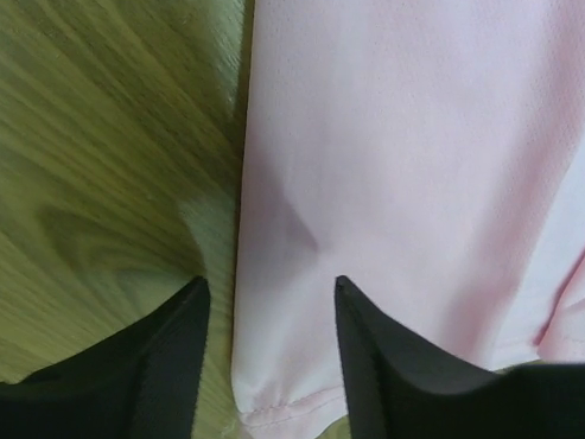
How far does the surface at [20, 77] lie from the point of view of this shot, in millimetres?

105 mm

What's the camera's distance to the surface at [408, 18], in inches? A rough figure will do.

5 in

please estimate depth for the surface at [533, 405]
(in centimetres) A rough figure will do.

3 cm

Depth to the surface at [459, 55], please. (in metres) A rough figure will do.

0.13 m

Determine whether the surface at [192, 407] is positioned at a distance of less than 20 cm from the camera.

yes

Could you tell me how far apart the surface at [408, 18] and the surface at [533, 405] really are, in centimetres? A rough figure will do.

11 cm

